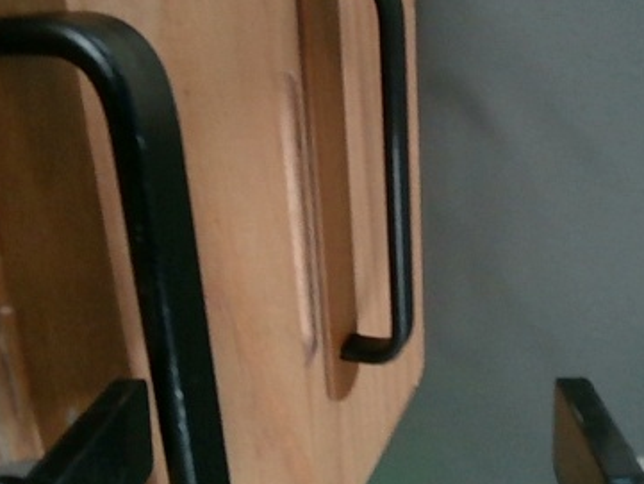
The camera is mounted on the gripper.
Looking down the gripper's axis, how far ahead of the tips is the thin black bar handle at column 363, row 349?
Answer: Approximately 5.6in.
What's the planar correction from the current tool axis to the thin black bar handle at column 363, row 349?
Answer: Left 0.1in / down 2.0in.
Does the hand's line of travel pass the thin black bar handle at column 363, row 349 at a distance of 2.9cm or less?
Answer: no
